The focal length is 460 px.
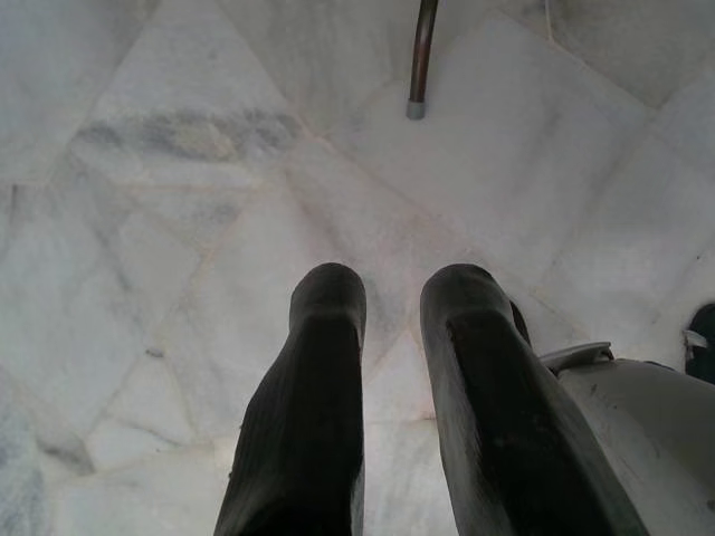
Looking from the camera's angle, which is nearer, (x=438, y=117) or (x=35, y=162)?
(x=438, y=117)

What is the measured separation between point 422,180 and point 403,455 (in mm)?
359

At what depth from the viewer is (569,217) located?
1.859ft

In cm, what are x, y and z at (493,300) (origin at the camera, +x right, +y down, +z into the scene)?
(2.4, 0.6, 8.2)

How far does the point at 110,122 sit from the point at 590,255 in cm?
67.9

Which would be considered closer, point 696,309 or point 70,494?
point 696,309

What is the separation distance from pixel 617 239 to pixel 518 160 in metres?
0.15

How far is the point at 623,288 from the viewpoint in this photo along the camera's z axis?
22.05 inches

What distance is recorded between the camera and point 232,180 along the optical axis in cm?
62.5

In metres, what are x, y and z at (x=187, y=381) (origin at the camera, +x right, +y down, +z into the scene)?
(-0.248, 0.163, 0.647)

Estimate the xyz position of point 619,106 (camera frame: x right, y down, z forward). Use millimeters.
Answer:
(316, -196, 555)

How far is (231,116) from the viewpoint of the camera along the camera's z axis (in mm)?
622

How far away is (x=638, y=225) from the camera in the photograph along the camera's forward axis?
55.6cm

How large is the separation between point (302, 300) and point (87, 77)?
0.74 metres

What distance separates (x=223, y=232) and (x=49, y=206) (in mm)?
279

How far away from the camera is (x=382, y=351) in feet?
1.97

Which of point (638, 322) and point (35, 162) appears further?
point (35, 162)

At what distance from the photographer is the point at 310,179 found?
609mm

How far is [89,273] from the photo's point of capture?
0.67m

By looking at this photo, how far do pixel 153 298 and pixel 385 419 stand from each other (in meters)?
0.37

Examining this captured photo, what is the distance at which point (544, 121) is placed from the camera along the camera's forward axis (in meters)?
0.57
